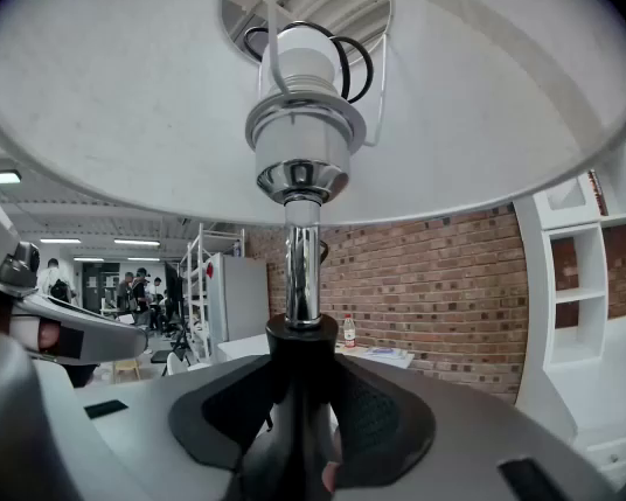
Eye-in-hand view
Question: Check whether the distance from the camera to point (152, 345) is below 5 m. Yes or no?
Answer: yes

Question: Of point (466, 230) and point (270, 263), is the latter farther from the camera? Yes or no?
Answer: yes

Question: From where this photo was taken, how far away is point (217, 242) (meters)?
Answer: The distance from the camera to point (217, 242) is 2.11 m.

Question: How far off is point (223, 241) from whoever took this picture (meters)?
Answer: Point (223, 241) has a depth from the camera of 2.10 m.

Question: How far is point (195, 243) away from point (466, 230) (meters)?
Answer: Measured in 3D, the distance from point (195, 243) to point (466, 230) is 2.75 m.

